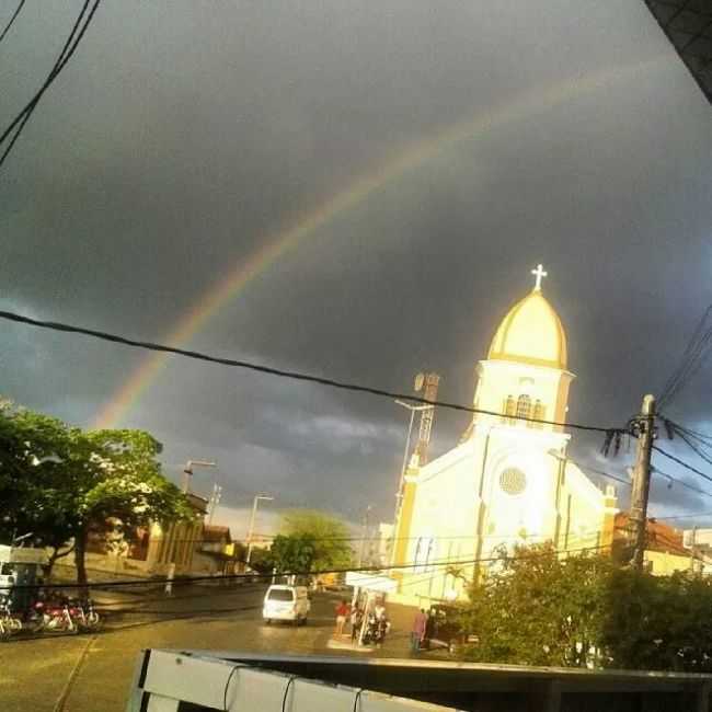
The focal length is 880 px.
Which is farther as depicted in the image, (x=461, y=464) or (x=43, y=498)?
(x=461, y=464)

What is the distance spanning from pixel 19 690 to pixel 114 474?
581 inches

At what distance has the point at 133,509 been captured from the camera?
30.9m

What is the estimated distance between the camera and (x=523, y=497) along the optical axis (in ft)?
166

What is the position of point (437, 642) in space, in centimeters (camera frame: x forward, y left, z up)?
(3061, -284, -997)

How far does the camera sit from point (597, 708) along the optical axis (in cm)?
605

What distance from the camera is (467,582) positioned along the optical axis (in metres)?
21.4

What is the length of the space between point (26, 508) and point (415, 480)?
84.9 ft

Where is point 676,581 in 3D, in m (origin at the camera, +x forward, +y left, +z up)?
(16.34, -5.96, -4.18)

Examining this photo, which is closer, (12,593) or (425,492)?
(12,593)

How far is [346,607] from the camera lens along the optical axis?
35.4 m

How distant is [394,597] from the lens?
4788 centimetres

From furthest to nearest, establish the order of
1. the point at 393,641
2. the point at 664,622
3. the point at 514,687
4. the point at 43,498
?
the point at 393,641, the point at 43,498, the point at 664,622, the point at 514,687

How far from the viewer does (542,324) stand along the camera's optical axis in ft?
174

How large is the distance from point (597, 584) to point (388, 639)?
19353 mm

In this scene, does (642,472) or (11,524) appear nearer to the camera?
(642,472)

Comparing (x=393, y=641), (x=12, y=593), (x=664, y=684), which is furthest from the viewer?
(x=393, y=641)

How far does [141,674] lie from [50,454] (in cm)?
2824

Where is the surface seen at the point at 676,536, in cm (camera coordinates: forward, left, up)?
(7819, -2849, -1602)

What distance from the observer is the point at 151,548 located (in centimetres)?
5891

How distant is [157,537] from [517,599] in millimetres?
44914

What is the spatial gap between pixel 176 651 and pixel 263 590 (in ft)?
186

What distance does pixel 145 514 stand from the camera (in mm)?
31078
